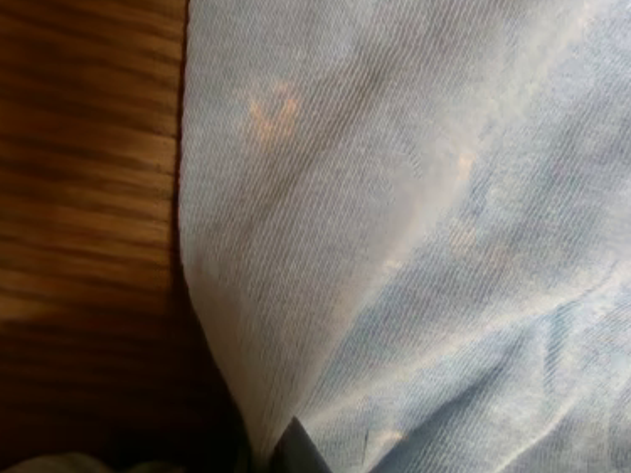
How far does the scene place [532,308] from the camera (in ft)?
0.375

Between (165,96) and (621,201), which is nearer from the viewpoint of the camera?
(165,96)

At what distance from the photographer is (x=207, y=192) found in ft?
0.311

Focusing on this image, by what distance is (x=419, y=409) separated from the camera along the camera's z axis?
0.116 m

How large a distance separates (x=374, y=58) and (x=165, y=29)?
3.5 cm

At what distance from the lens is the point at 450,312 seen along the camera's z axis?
10.8 centimetres

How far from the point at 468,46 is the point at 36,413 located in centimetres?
10.3

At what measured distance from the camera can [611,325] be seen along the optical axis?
0.122 meters

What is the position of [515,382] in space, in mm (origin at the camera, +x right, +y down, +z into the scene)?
(42, 31, 119)

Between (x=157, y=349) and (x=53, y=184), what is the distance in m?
0.035

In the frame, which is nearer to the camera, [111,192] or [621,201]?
[111,192]

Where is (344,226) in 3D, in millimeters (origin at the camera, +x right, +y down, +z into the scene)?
(5, -2, 100)

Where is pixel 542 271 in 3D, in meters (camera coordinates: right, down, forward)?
(0.044, 0.007, 0.111)

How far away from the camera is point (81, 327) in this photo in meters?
0.095

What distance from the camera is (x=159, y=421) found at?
10.4 cm

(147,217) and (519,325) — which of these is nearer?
(147,217)

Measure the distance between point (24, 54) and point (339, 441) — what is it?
3.61 inches

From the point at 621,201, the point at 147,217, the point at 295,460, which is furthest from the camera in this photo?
the point at 621,201

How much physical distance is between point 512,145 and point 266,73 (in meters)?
0.049

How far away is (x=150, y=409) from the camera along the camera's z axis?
10.3cm

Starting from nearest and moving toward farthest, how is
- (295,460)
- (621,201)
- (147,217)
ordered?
1. (295,460)
2. (147,217)
3. (621,201)

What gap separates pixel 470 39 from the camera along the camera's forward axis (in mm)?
98

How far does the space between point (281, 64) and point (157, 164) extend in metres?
0.027
